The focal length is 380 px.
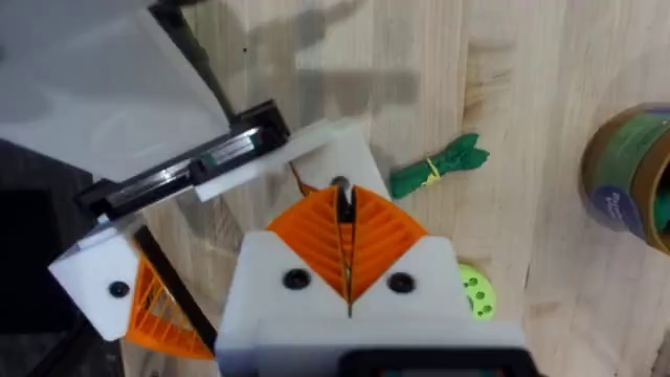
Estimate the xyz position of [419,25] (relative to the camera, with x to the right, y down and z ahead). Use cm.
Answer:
(7.4, -14.6, 35.6)

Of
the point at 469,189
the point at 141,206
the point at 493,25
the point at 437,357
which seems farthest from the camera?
the point at 469,189

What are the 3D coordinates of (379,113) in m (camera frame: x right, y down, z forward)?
(0.039, -0.067, 0.372)

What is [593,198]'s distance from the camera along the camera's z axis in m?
0.394

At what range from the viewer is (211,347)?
0.227 m

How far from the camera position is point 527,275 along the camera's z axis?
0.432m

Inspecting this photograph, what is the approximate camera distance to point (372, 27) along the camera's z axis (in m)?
0.352

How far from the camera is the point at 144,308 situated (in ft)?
0.722

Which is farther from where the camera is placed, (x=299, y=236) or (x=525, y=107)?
(x=525, y=107)

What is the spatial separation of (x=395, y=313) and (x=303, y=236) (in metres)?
0.062

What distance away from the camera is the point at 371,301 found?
0.126 m

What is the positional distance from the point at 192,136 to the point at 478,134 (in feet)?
0.984

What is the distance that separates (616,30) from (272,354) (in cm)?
44.1

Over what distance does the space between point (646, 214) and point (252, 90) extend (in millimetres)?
355

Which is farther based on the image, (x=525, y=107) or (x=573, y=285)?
(x=573, y=285)

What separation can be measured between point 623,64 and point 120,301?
47.4cm

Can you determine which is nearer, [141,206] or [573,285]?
[141,206]

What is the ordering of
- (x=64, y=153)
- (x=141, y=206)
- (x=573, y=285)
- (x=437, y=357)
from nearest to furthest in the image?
(x=437, y=357) < (x=64, y=153) < (x=141, y=206) < (x=573, y=285)

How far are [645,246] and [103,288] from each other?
0.529 meters

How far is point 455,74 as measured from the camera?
14.56 inches

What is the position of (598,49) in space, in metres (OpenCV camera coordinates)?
(0.254, -0.131, 0.376)

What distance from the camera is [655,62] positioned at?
384 mm

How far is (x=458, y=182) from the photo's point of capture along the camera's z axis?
39.7cm
